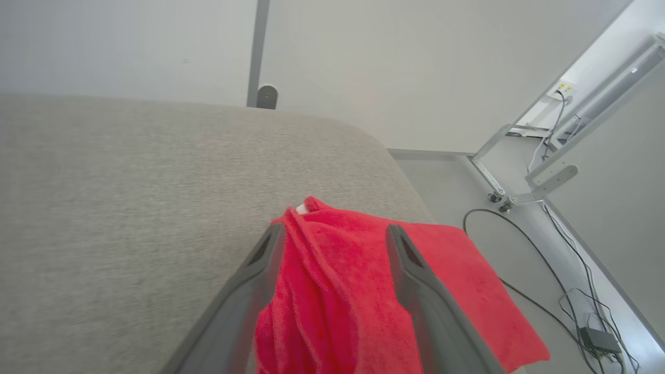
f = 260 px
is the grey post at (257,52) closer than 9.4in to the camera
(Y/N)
N
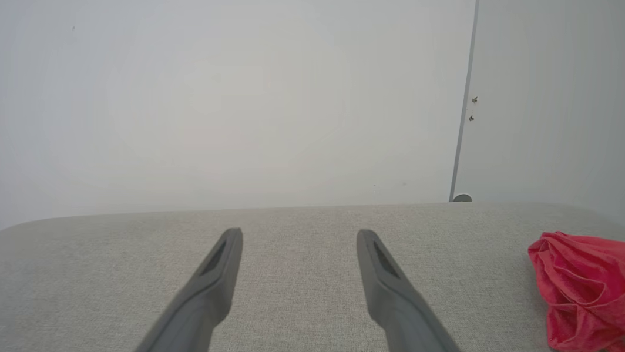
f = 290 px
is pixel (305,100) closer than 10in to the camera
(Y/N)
N
